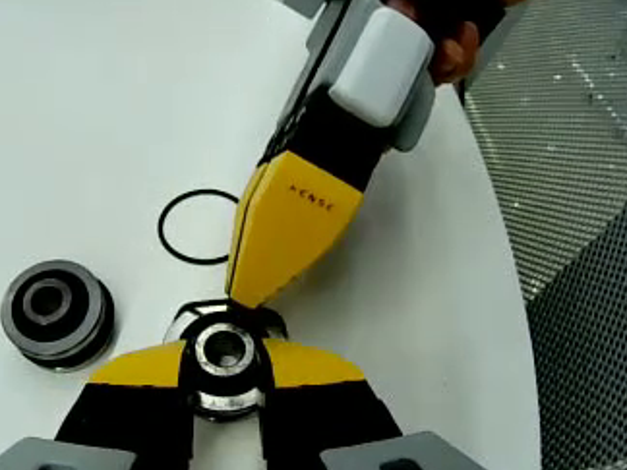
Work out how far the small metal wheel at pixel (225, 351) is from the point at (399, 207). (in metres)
0.113 metres.
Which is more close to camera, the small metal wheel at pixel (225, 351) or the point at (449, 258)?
The small metal wheel at pixel (225, 351).
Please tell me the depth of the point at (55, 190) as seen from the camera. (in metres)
0.180 metres.
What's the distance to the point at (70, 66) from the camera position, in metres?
0.255 metres.
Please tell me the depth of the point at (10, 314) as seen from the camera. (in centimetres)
11.7 centimetres.
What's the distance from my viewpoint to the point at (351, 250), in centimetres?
18.5 centimetres.
